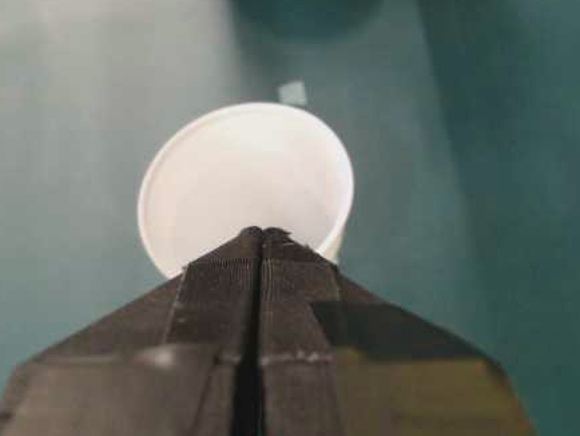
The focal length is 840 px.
### Which is closer to where the photo was taken from, point column 571, row 51 or point column 487, row 339?
Going with point column 487, row 339.

### is point column 312, row 38 further away than 30 cm from cam
yes

### Which has the lower depth value, point column 496, row 215 or point column 58, row 76?
Point column 496, row 215.

### Find the distance between point column 142, row 254 and the camera. [centimeters]
Depth: 37.8 cm.

### Range to point column 525, row 331 in centimeters?
I'd say 33.3 cm.

### What's the straight distance from point column 487, row 339 over to point column 312, row 38 in centimeters?
Best guess: 18.2 cm.

### Estimate the distance that separates point column 571, row 51 and point column 525, row 331. [centimeters]
Best guess: 14.7 cm.

